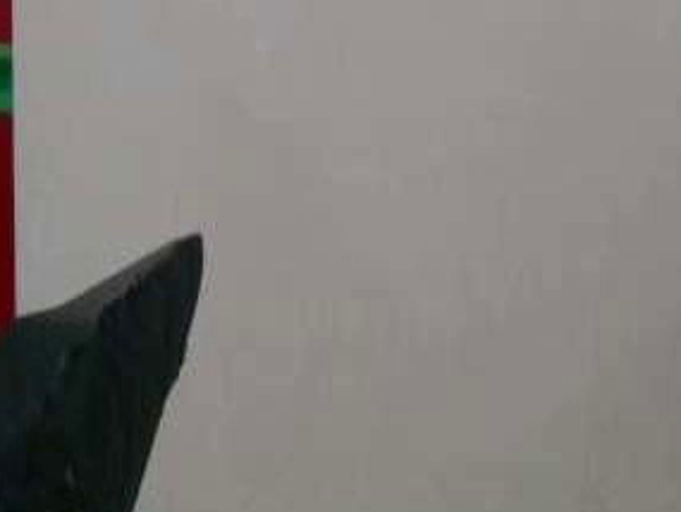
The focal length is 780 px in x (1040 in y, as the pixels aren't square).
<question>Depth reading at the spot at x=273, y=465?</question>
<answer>18.1in.</answer>
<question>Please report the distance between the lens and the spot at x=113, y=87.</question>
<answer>18.0in.</answer>
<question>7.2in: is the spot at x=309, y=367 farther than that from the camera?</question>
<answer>Yes.</answer>
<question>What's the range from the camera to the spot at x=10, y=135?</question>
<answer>24.9in.</answer>
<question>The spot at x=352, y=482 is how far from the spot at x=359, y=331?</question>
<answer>2.6in.</answer>
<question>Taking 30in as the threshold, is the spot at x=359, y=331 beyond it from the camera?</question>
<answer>No.</answer>
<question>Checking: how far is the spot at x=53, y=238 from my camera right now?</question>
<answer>18.6in.</answer>
